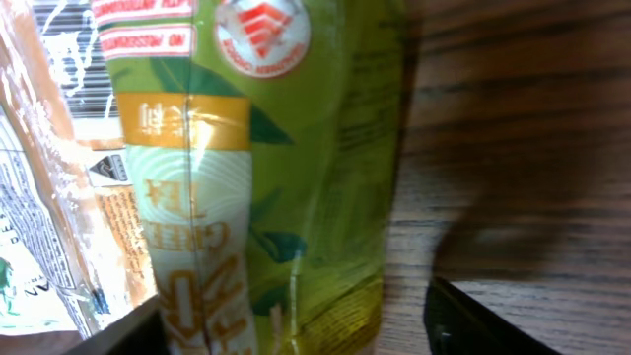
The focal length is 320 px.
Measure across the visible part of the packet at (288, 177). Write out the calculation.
Physical span ≈ 6.1 cm
Edge pixels: (131, 177), (391, 177)
Span in the image = 391 − 131 = 260 px
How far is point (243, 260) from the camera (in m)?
0.062
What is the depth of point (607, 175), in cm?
7.3
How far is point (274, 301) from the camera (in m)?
0.070
